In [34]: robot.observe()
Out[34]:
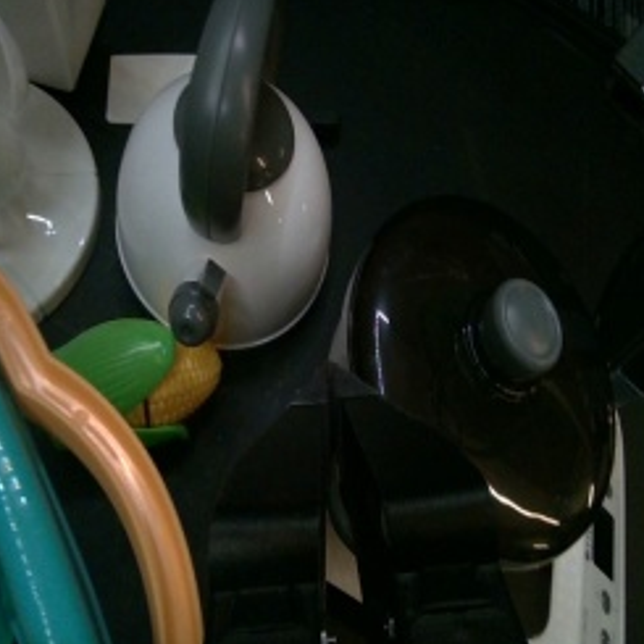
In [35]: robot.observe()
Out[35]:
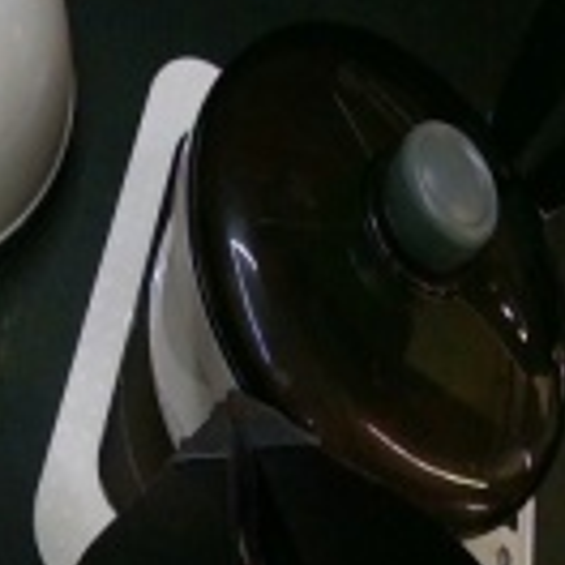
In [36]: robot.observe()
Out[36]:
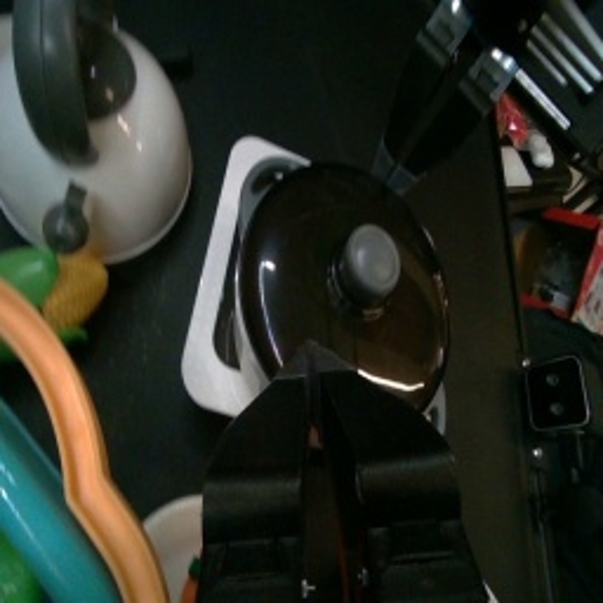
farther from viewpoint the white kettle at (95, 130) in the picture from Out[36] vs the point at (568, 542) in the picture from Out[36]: The point at (568, 542) in the picture from Out[36]
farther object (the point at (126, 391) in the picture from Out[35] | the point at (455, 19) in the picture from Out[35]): The point at (455, 19) in the picture from Out[35]
